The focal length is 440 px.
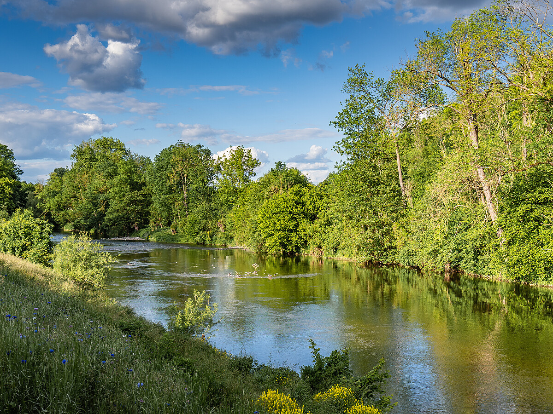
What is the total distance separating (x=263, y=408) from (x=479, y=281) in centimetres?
2485

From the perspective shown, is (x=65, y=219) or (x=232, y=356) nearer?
(x=232, y=356)

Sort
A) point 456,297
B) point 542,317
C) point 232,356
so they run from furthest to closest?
1. point 456,297
2. point 542,317
3. point 232,356

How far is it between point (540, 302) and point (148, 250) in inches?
1678

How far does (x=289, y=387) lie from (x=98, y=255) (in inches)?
534

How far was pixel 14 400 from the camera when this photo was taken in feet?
15.9

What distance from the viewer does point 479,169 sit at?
1015 inches

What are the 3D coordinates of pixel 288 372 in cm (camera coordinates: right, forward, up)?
(27, 983, -372)

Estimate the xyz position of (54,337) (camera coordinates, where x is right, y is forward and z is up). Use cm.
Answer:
(-305, 629, -181)

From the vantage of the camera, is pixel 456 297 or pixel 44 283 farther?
pixel 456 297

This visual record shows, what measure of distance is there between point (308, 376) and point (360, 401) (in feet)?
6.30

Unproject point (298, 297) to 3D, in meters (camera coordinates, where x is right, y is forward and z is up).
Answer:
(1.23, 24.18, -5.01)

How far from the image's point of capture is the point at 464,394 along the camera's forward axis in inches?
420

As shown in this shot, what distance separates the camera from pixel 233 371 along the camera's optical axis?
9.37m

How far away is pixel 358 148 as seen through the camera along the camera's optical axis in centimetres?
3994

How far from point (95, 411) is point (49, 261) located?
1964cm

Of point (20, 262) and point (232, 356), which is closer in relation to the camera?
point (232, 356)

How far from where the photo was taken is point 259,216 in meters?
50.7

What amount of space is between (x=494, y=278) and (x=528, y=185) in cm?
641

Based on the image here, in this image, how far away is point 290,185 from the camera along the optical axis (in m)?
53.1

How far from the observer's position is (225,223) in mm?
63979

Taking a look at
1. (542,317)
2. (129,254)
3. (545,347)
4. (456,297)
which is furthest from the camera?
(129,254)

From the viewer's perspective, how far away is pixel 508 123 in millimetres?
27542
